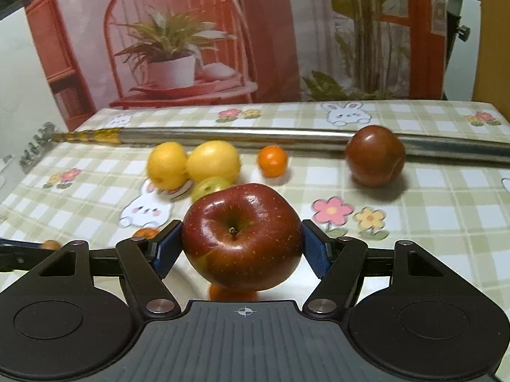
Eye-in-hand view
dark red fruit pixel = 375,156
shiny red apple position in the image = 241,235
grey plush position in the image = not in frame
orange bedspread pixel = can't see any orange bedspread
